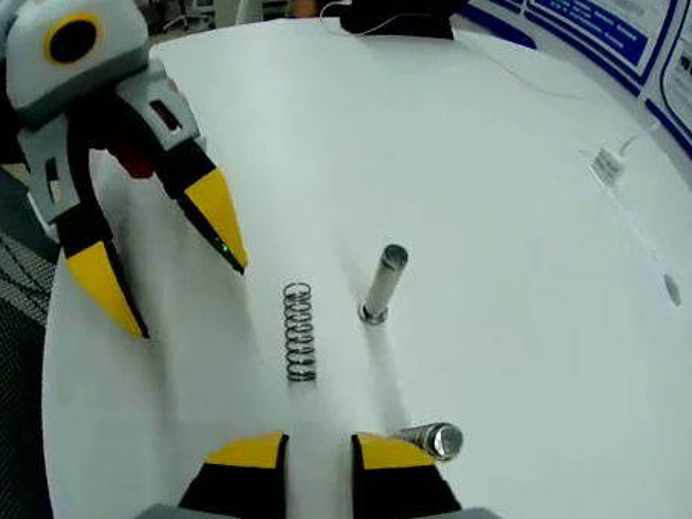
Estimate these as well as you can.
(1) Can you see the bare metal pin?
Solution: Yes.
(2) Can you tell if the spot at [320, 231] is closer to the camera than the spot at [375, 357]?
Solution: No.
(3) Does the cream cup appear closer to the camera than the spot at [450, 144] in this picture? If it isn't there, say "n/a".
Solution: n/a
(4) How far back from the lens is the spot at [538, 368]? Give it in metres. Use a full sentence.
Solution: Seen from the camera, the spot at [538, 368] lies at a depth of 0.171 m.
